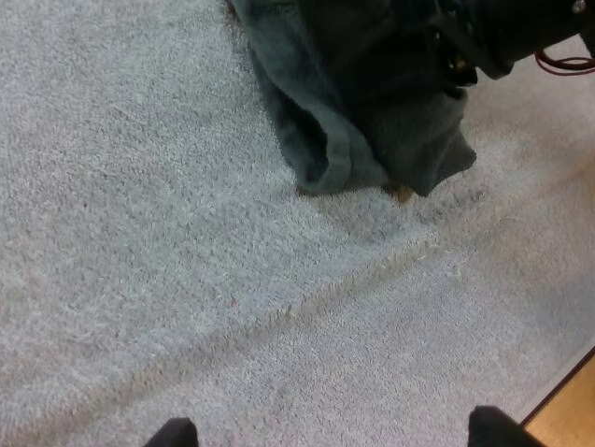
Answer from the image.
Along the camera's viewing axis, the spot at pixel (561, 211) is 0.456 m out.
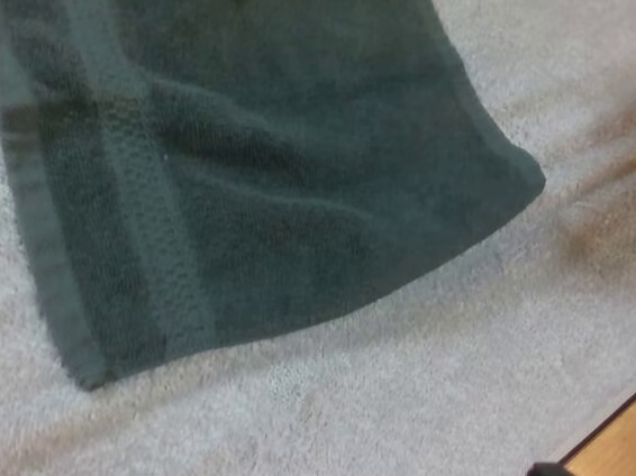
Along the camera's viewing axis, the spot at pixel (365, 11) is 0.421 m out.
